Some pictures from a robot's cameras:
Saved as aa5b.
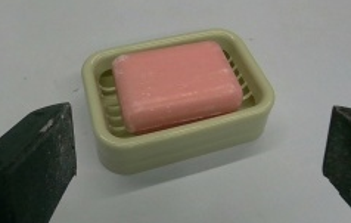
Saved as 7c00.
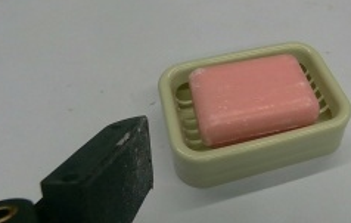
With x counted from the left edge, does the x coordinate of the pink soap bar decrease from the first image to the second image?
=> No.
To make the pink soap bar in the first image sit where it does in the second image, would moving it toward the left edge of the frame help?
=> No.
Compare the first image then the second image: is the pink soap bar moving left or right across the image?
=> Right.
